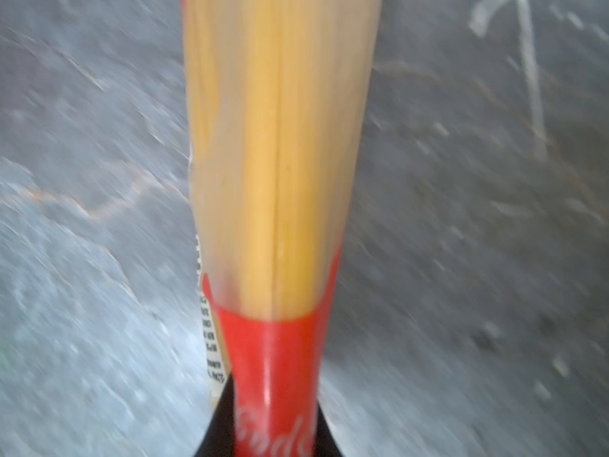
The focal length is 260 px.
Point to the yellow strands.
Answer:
(281, 158)

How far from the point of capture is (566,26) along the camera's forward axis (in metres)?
0.116

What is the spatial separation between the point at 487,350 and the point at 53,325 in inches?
8.33

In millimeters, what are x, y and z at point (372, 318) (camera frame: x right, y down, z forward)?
(29, 38, 121)

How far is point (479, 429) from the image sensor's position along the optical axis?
0.405 ft

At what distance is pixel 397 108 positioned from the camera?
0.384 ft

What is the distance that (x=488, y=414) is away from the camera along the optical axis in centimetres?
12.3

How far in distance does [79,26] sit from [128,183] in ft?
0.262

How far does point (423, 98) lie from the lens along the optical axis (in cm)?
11.7

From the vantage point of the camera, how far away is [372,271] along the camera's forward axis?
0.120 metres

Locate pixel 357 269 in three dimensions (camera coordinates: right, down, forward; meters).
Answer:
(0.023, 0.017, 0.120)

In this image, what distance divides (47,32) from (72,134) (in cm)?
5.2

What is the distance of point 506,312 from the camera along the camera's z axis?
0.398 feet

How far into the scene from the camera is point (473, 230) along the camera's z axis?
12.0cm

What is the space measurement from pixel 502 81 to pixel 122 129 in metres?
0.170
